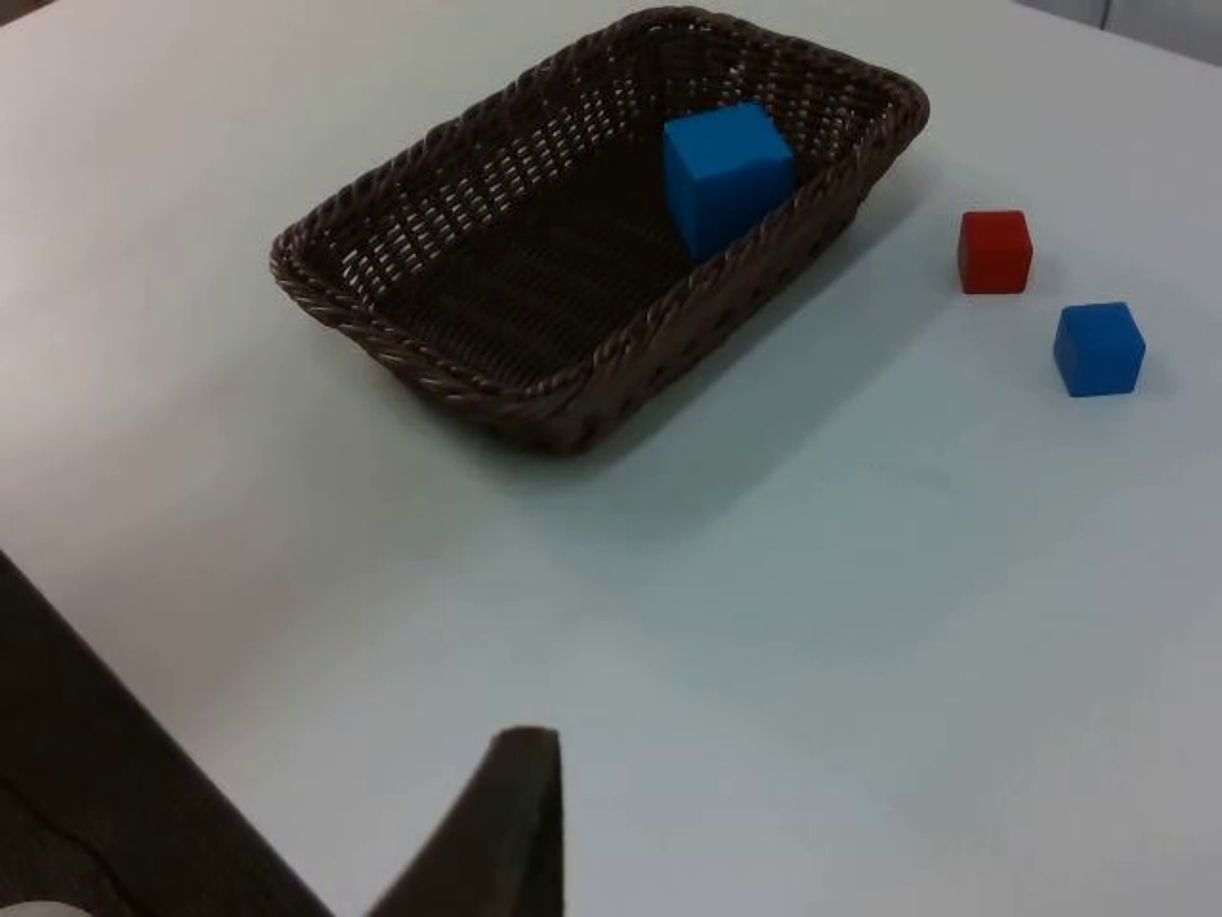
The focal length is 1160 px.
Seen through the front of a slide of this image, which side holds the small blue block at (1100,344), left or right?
right
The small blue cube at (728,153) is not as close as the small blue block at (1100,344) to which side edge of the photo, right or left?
right
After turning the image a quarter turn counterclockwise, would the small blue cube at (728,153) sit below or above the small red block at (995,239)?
below
